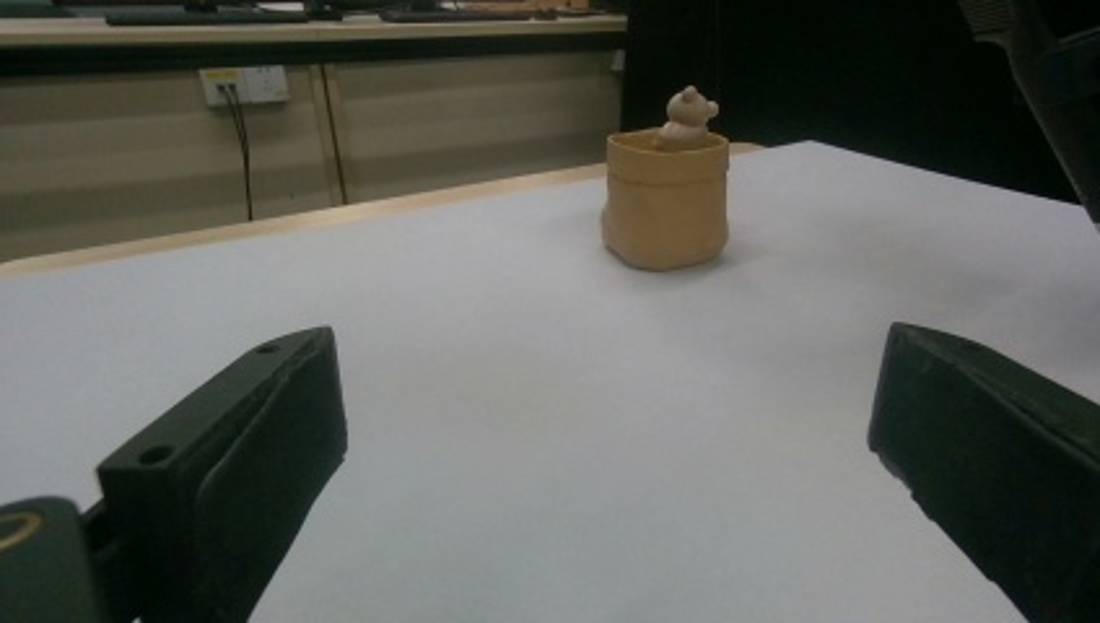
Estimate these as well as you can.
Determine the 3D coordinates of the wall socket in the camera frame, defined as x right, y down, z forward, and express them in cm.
(-68.5, -50.5, 125.4)

